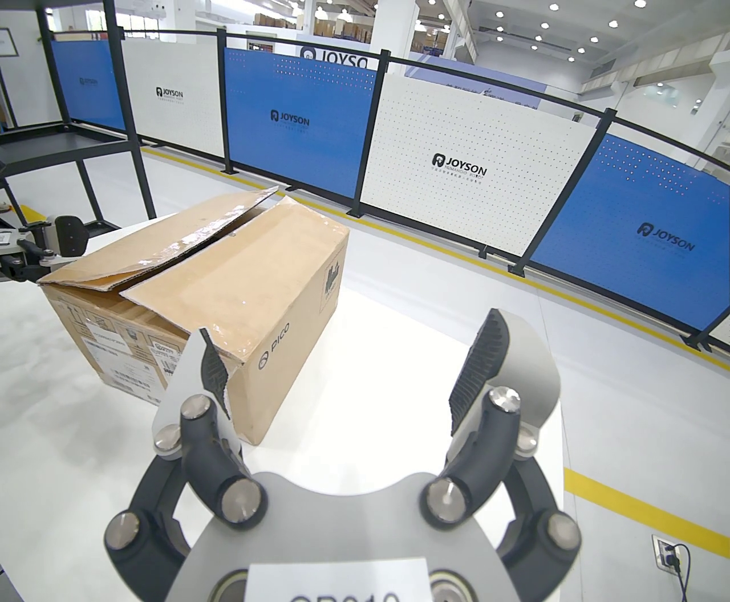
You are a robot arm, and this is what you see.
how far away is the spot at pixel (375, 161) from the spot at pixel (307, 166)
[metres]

They're about 0.654 m apart.

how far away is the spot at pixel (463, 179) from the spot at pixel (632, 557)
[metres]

They're about 2.240 m apart.

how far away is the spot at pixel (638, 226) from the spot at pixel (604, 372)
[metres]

They're about 1.123 m apart.

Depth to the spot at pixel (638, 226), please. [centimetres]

That's 179.3 cm.

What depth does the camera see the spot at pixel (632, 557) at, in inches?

Roughly 33.4 in.

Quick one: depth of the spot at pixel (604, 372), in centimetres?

153.6 cm, roughly.

